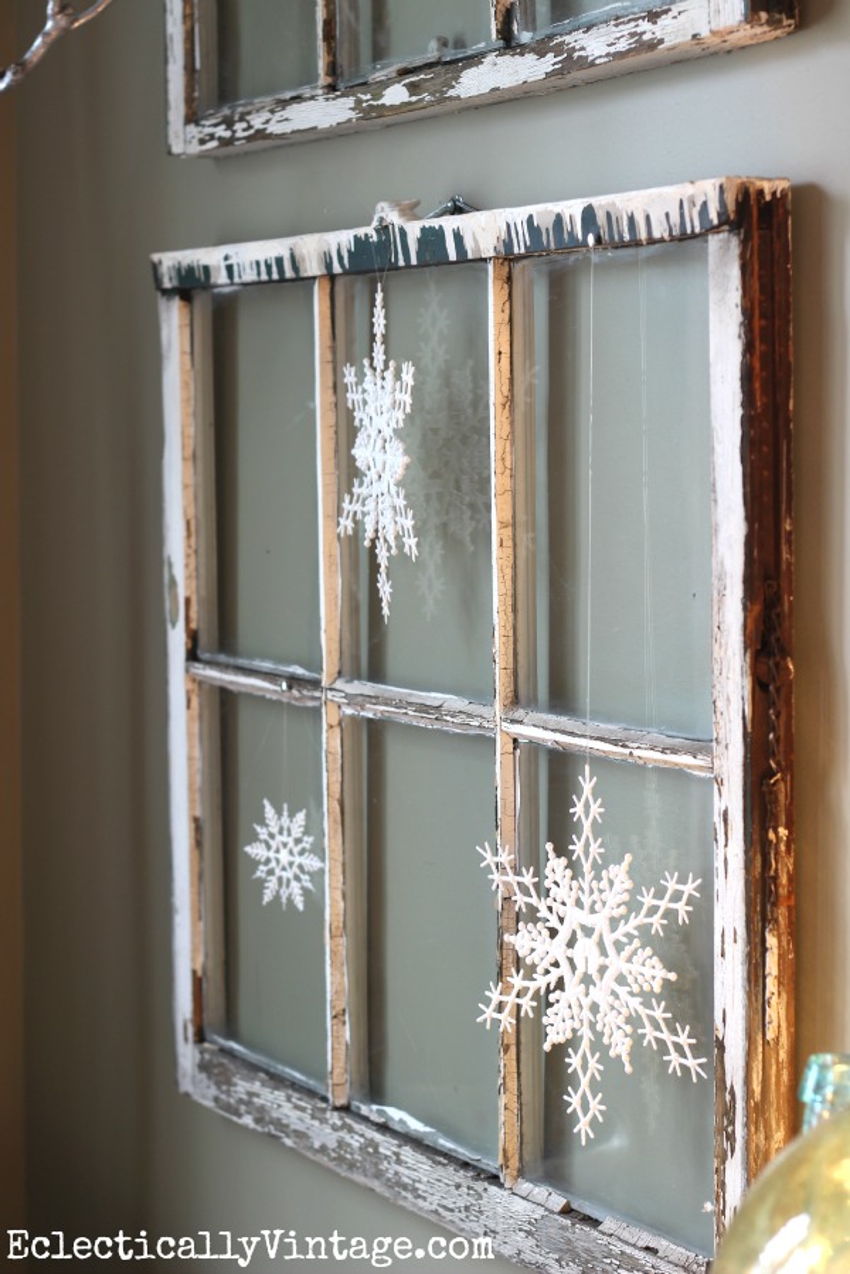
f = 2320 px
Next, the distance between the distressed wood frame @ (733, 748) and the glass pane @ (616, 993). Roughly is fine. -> 20cm
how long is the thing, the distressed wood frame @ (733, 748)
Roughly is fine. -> 66cm
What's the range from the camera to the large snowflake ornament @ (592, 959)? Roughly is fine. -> 149cm
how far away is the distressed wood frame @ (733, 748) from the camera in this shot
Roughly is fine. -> 138cm
